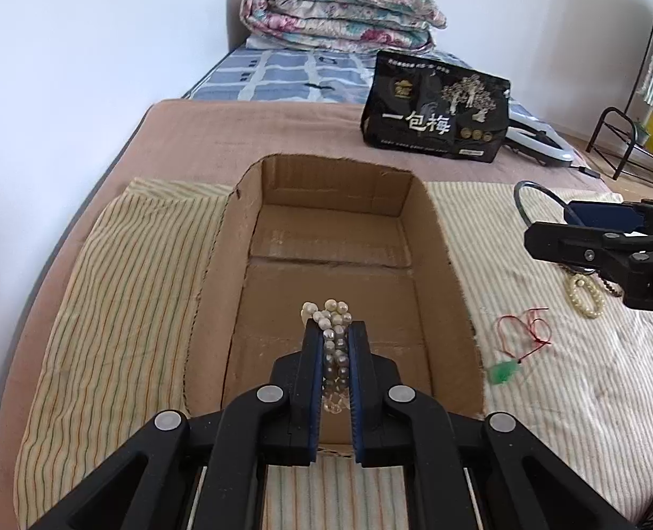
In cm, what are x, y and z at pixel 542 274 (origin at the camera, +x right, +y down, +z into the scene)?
(25.1, 1.5, 32.3)

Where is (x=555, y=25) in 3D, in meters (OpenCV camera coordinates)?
(1.320, -1.355, 1.150)

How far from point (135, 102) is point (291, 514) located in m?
0.600

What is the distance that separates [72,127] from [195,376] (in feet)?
1.173

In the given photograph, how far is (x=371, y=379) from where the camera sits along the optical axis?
85 mm

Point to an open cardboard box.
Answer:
(332, 209)

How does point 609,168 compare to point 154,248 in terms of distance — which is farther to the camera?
point 609,168

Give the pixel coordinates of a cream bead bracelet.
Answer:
(585, 291)

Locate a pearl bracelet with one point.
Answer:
(330, 317)

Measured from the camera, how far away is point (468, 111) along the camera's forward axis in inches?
17.44

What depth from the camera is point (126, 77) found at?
1.285 ft

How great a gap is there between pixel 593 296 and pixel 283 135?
1.641 feet

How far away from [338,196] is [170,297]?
7.75 inches

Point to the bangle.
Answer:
(526, 193)

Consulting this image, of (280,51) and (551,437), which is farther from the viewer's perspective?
(280,51)

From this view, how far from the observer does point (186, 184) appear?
1.195ft

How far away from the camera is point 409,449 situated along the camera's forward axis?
6.4 centimetres

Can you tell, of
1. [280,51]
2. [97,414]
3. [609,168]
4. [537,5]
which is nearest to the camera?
[97,414]

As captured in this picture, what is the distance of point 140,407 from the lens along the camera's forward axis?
0.650 ft

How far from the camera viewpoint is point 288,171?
32.4cm

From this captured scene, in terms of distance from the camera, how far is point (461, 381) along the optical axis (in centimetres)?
19.5
